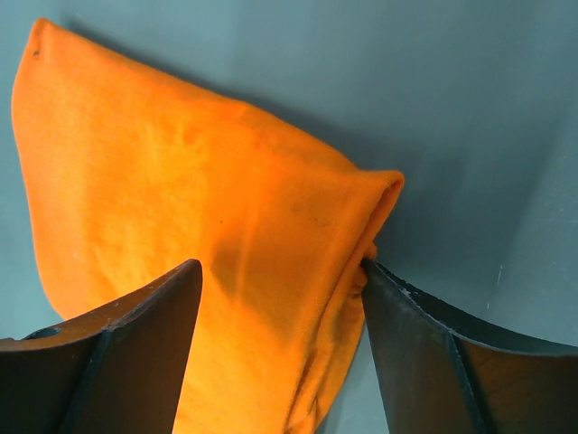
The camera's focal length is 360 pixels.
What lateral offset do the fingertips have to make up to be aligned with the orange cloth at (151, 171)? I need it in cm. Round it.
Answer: left by 6cm
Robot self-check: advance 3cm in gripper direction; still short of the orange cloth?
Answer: yes
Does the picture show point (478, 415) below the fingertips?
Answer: yes
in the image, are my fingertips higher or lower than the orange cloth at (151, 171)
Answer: lower
